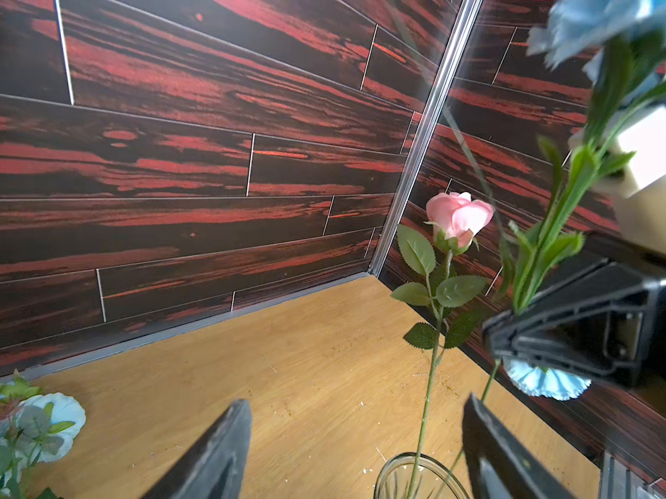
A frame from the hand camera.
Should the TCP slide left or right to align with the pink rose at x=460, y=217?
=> The answer is right.
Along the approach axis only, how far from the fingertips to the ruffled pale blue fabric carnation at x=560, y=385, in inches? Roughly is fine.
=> That'd be 2 inches.
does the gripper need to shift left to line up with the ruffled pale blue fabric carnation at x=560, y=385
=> no
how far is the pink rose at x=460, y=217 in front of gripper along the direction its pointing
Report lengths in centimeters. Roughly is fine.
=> 19 centimeters along the approach axis.
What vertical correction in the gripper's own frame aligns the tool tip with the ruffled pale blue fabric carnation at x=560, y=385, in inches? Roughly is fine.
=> You'd move 2 inches down.
